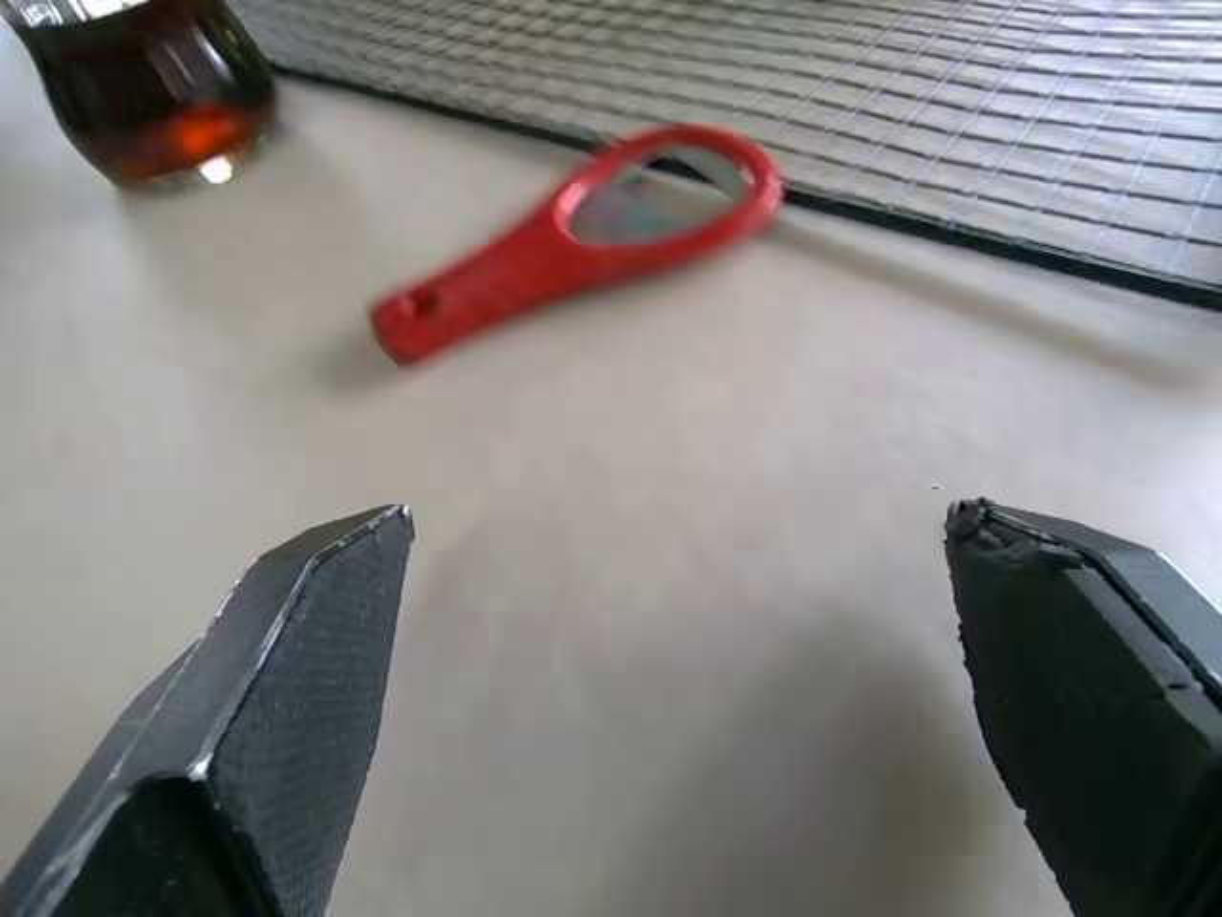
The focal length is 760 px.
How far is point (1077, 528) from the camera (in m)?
0.080
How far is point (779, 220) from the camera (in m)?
0.159
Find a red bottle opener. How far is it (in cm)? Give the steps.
Location: (537, 262)
Opposite edges: (373, 309), (769, 157)
Size in pixels = √((769 − 373)² + (309 − 157)²) = 424 px
Actual size ≈ 9.0 cm
Distance = focal length × actual size / size in pixels = 760 × 9.0 / 424 = 16.1 cm
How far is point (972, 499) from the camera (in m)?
0.110
